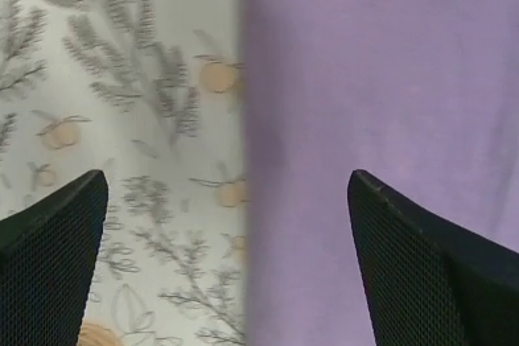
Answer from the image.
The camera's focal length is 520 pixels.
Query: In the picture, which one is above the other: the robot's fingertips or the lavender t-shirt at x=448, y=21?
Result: the lavender t-shirt at x=448, y=21
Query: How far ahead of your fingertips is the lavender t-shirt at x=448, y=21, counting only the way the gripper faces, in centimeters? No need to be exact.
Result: 6
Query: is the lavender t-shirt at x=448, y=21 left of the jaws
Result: no
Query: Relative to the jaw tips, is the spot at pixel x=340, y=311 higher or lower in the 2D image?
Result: lower
